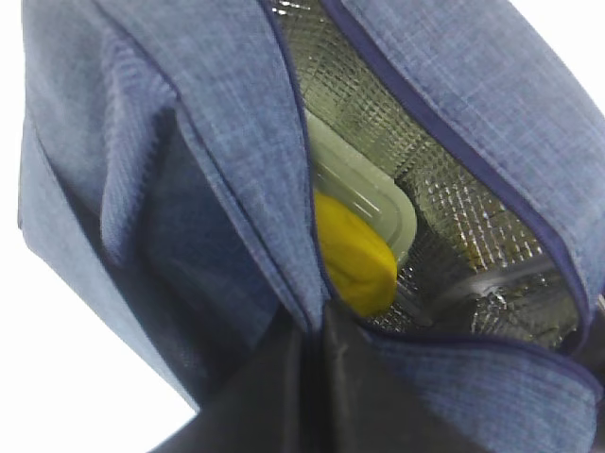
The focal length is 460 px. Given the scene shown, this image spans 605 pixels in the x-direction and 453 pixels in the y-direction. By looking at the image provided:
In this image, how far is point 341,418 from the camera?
0.230 ft

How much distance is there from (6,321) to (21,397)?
32 mm

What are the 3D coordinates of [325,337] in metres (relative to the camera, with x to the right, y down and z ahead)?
(0.005, 0.026, 0.096)

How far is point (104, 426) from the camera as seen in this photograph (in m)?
0.204

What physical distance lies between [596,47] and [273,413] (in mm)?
396

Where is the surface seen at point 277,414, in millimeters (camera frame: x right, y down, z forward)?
(-4, 30, 70)

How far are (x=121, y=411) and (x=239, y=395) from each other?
160 millimetres

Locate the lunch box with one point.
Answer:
[364, 184]

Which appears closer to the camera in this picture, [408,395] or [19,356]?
[408,395]

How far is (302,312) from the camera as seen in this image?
3.83 inches

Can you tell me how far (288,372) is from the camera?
8.3cm

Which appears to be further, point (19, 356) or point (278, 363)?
point (19, 356)

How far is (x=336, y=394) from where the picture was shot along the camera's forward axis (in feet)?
0.254

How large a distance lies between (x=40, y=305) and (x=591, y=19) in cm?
42.2

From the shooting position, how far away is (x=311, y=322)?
99mm

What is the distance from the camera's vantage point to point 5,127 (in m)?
0.224

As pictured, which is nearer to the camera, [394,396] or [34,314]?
[394,396]

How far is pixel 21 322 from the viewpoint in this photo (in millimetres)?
200
